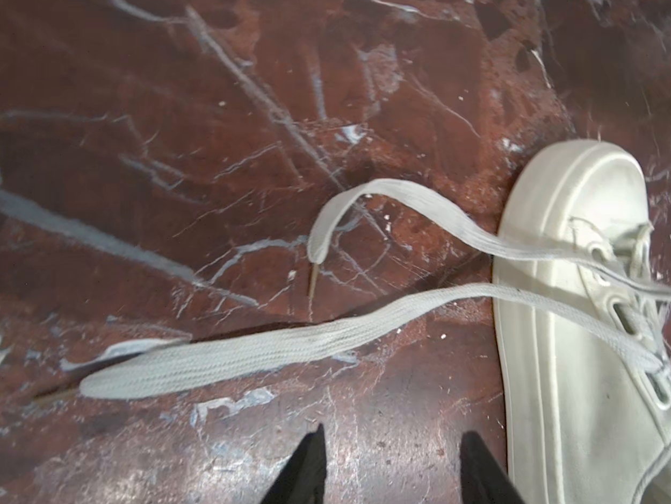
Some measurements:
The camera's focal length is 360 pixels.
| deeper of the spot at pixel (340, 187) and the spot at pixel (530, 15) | the spot at pixel (530, 15) |
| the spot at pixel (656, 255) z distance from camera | 11 inches |
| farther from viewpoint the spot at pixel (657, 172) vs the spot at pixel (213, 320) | the spot at pixel (657, 172) |
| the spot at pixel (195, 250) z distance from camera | 7 inches |
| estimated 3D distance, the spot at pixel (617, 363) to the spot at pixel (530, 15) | 9 inches |
